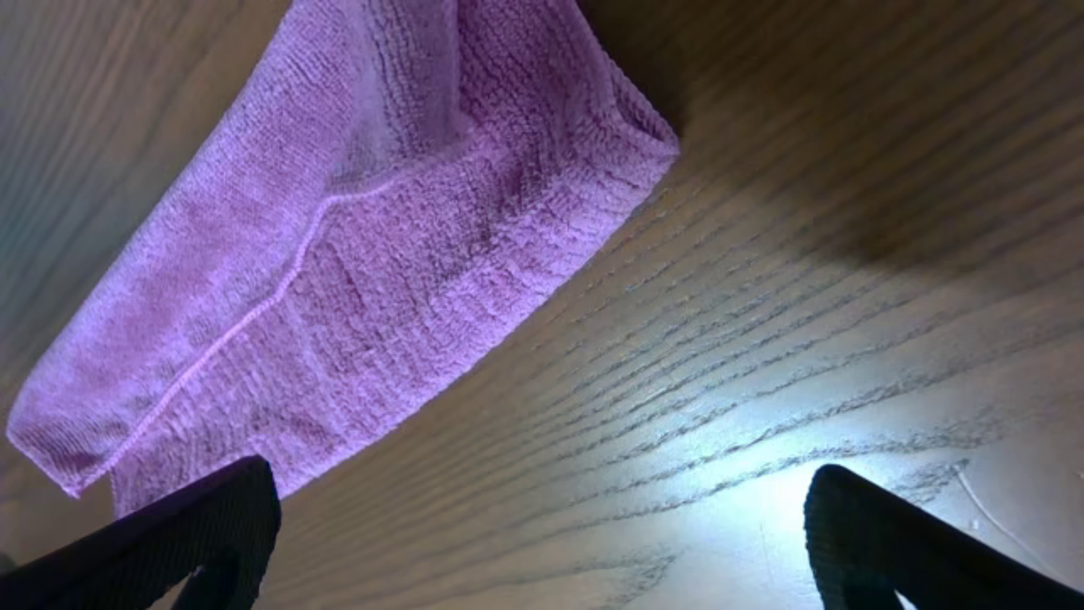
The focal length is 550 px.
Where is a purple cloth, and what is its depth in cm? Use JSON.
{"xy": [437, 149], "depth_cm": 13.4}
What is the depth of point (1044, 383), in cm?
12.0
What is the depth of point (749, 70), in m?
0.126
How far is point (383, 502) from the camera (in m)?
0.218
